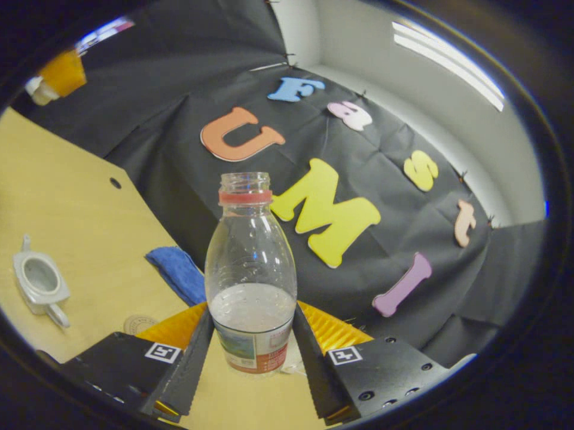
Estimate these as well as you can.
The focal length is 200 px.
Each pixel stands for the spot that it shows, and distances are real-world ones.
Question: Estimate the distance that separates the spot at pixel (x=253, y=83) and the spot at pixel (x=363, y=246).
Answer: Roughly 1.184m.

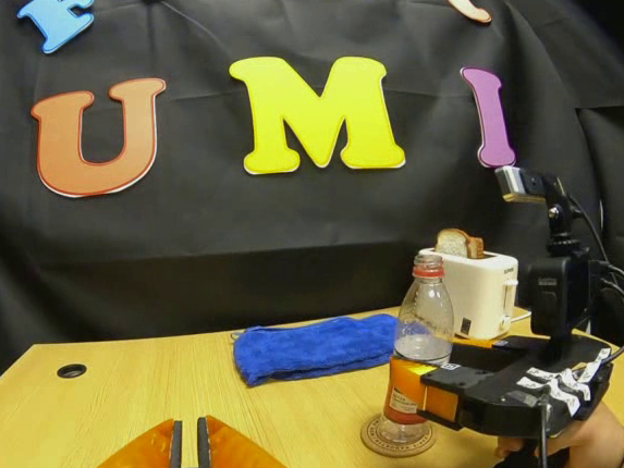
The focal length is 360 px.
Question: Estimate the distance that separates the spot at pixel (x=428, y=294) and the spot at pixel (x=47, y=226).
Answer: Roughly 0.676m.

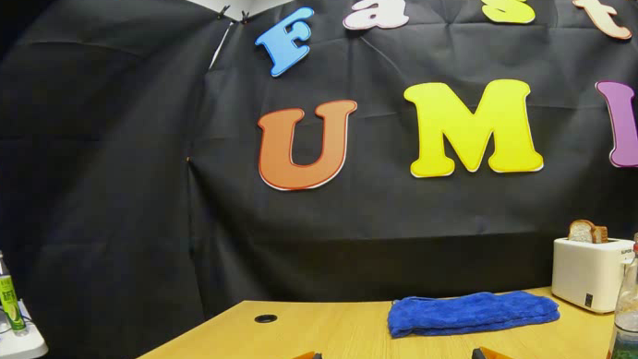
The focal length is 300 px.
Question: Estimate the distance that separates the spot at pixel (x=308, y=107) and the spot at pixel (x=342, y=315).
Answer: Roughly 0.659m.

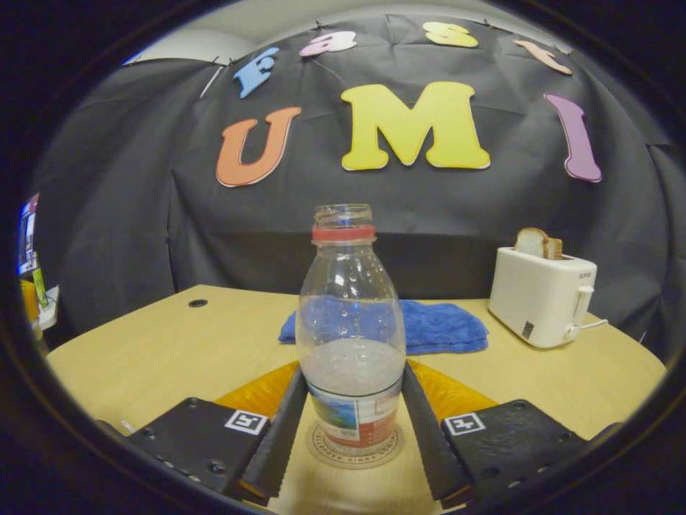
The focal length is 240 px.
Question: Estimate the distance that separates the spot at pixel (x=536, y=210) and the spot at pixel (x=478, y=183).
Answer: Roughly 0.163m.

